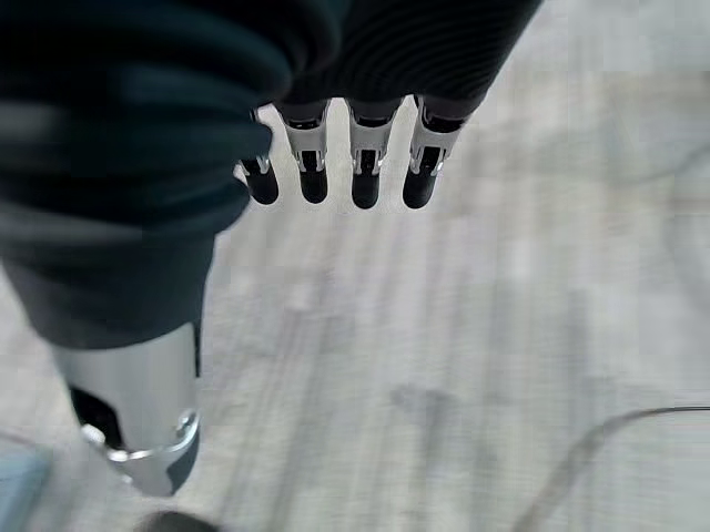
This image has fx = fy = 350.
Q: Depth of pixel (642, 327) from the viewer? Round it.
A: 54 centimeters
Q: how far is pixel (527, 256) from pixel (437, 442) in real life
Round it.
A: 33 centimeters
Q: what depth is pixel (652, 170) at
Round it.
A: 63 centimeters
Q: Is pixel (566, 239) farther from the camera than pixel (437, 442), or is it the other way around?
A: pixel (566, 239)
Q: Need to know the nearer one: pixel (527, 256) or pixel (110, 386).
A: pixel (110, 386)
Q: Find the depth of pixel (672, 273). Round it.
A: 56 centimeters
Q: how far away is pixel (642, 327) from pixel (110, 386)
Round it.
A: 69 centimeters
Q: How far is it from pixel (652, 170) over to pixel (672, 273)? Round it.
A: 20 centimeters
